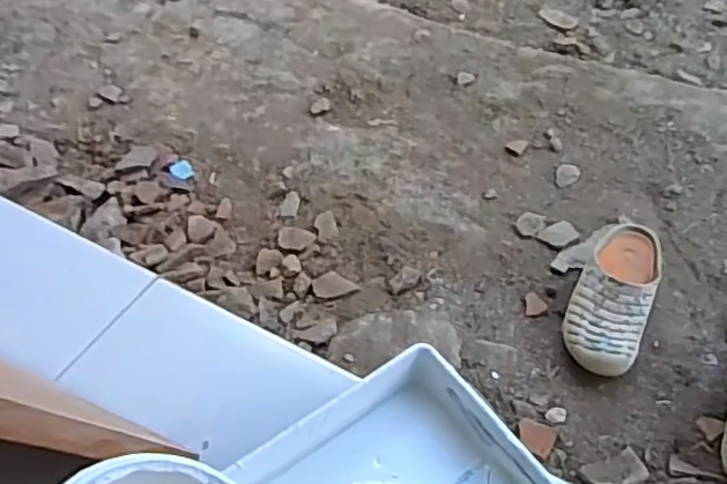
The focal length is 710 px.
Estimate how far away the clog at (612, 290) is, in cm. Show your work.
Opposite edges: (635, 223), (590, 373)
Physical size ≈ 20.5 cm
Apparent size = √((635 - 590)² + (373 - 223)²) = 157 px
Depth = focal length × physical size / apparent size = 710 × 20.5 / 157 = 92.7 cm
